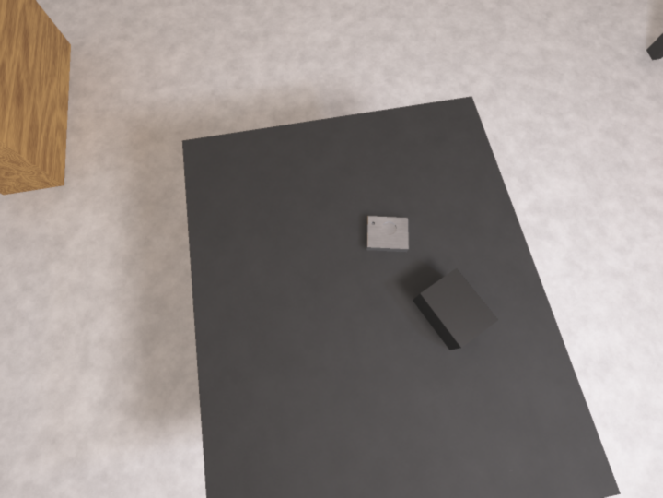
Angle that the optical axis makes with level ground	71 degrees
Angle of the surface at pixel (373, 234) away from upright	90 degrees
